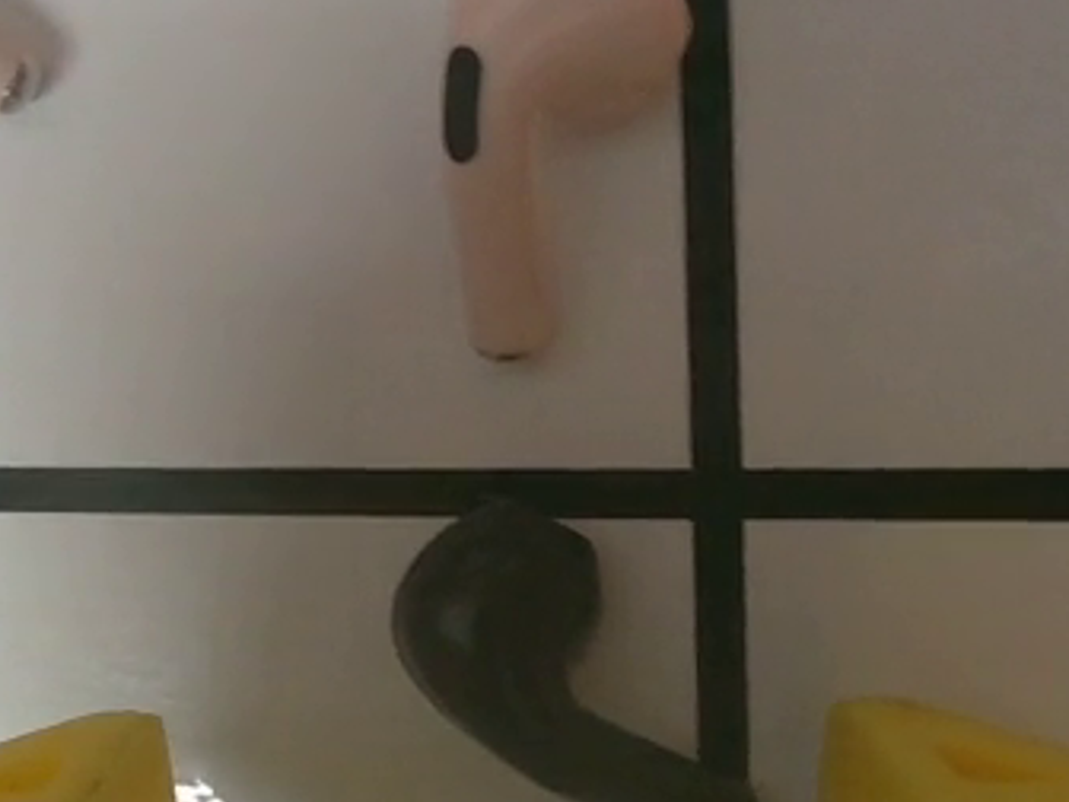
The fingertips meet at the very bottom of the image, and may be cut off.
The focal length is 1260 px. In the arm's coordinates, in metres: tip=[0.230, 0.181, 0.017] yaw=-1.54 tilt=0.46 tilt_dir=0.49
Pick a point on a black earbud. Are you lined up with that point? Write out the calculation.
Black earbud: at (539, 666)
Going straight down, the gripper lands at: (494, 773)
Offset right in the image ≈ 0.004 m
Offset up in the image ≈ 0.008 m
Image right, in the arm's axes = (cos(yaw), sin(yaw)) = (cos(-1.54), sin(-1.54)) = (0.031, -1.000)
Image up, in the arm's axes = (-sin(yaw), cos(yaw)) = (1.000, 0.031)
Move = offset right · image right + offset up · image up = 0.004 · (0.031, -1.000) + 0.008 · (1.000, 0.031) = (0.008, -0.004) m
Target = tip + move = (0.230, 0.181) + (0.008, -0.004) = (0.238, 0.177) m
Length of the move = √(0.008² + (-0.004)²) = 0.009 m
Lined up (within 0.02 m)? 0.009 < 0.02, so yes
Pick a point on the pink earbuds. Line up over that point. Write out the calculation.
Pink earbuds: at (529, 100)
Going straight down, the gripper lands at: (494, 773)
Offset right in the image ≈ 0.005 m
Offset up in the image ≈ 0.049 m
Image right, in the arm's axes = (cos(yaw), sin(yaw)) = (cos(-1.54), sin(-1.54)) = (0.031, -1.000)
Image up, in the arm's axes = (-sin(yaw), cos(yaw)) = (1.000, 0.031)
Move = offset right · image right + offset up · image up = 0.005 · (0.031, -1.000) + 0.049 · (1.000, 0.031) = (0.049, -0.003) m
Target = tip + move = (0.230, 0.181) + (0.049, -0.003) = (0.279, 0.178) m
Length of the move = √(0.049² + (-0.003)²) = 0.049 m
Lined up before moving (within 0.02 m)? 0.049 ≥ 0.02, so no
